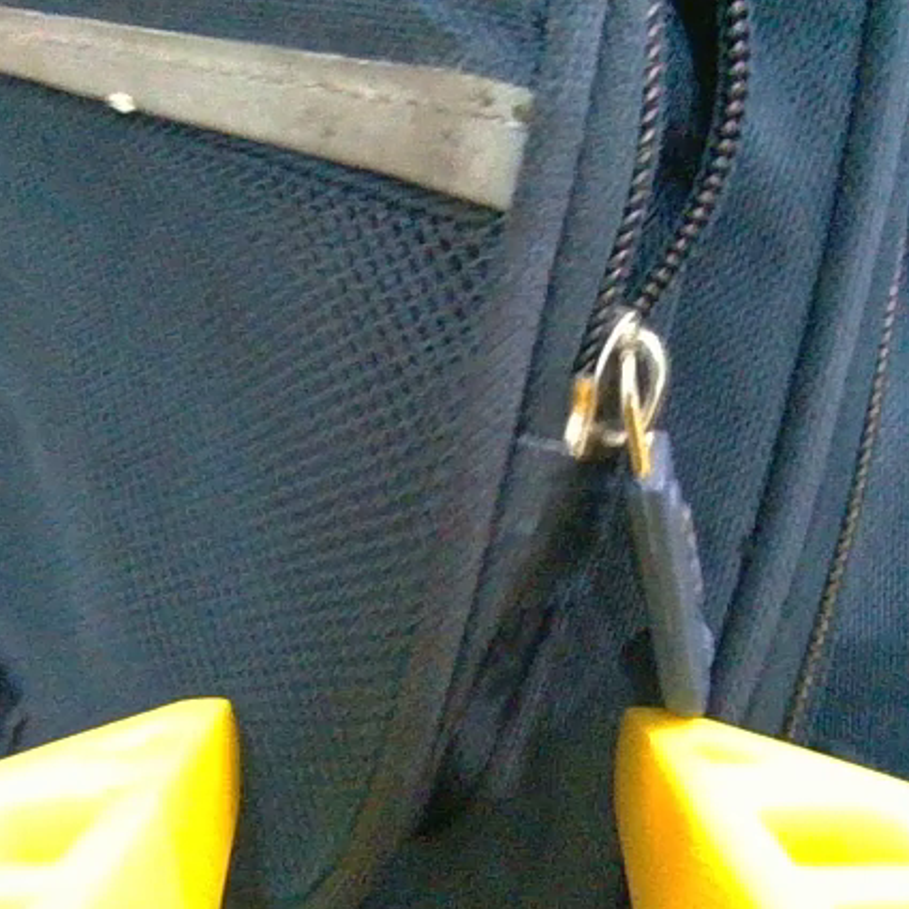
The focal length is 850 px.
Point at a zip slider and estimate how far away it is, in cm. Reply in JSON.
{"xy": [636, 362], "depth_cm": 7.9}
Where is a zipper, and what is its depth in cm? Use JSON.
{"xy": [815, 653], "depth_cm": 9.5}
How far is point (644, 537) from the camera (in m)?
0.08
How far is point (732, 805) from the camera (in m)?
0.07
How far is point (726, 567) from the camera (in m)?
0.09
